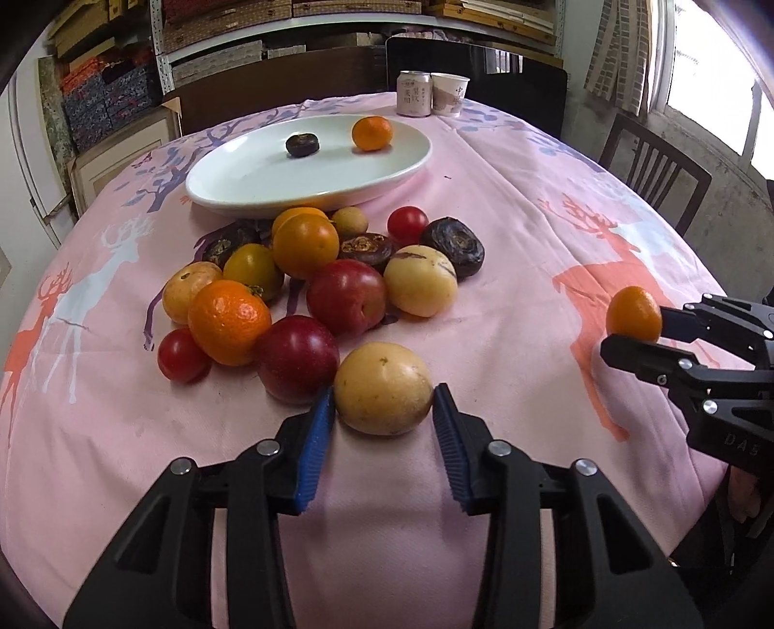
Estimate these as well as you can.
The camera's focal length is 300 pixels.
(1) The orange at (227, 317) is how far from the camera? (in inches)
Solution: 4.6 inches
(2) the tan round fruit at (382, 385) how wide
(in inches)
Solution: 1.5 inches
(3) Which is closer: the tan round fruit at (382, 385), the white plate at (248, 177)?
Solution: The tan round fruit
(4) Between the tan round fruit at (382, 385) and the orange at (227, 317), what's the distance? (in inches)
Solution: 2.9 inches
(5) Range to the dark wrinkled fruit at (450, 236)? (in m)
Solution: 0.177 metres
